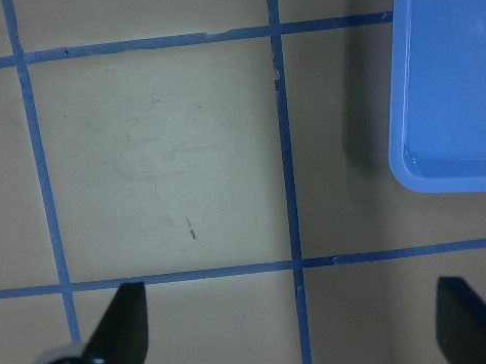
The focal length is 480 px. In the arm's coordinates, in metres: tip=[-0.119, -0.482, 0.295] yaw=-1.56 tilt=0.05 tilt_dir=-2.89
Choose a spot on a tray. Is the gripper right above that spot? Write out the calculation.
Tray: pixel (484, 108)
Spot straight below the gripper: (262, 129)
Gap right in the picture ≈ 0.213 m
Gap up in the picture ≈ 0.016 m
Picture right, in the arm's axes = (cos(yaw), sin(yaw)) = (cos(-1.56), sin(-1.56)) = (0.011, -1.000)
Picture up, in the arm's axes = (-sin(yaw), cos(yaw)) = (1.000, 0.011)
Move = gap right × picture right + gap up × picture up = 0.213 × (0.011, -1.000) + 0.016 × (1.000, 0.011) = (0.018, -0.213) m
Target = tip + move = (-0.119, -0.482) + (0.018, -0.213) = (-0.101, -0.695) m
Length of the move = √(0.018² + (-0.213)²) = 0.214 m
Lined up (within 0.02 m)? 0.214 ≥ 0.02, so no
